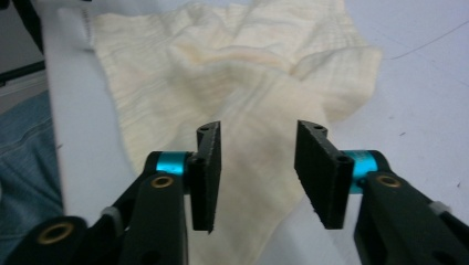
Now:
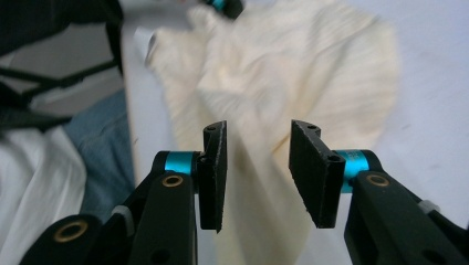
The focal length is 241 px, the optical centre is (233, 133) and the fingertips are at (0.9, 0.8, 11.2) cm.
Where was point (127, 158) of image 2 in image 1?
[58, 168]
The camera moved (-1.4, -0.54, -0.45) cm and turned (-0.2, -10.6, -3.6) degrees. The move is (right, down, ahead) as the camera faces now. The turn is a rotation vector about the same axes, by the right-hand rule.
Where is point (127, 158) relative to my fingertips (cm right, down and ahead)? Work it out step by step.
Match in image 1: (58, 168)
Lens distortion: small, but the point shifts too little to triangulate reliably
Estimated depth ≈ 32.4 cm
Right of the camera = (x - centre x) * depth / focal length = (127 - 233) * 32.4 / 241 = -14.3 cm
Down from the camera = (y - centre y) * depth / focal length = (158 - 133) * 32.4 / 241 = 3.4 cm
Offset = (right, down, depth) - fingertips = (-14.3, 3.4, 32.4) - (0.9, 0.8, 11.2) = (-15.2, 2.6, 21.2) cm
Would the fingertips close on that exact spot? no
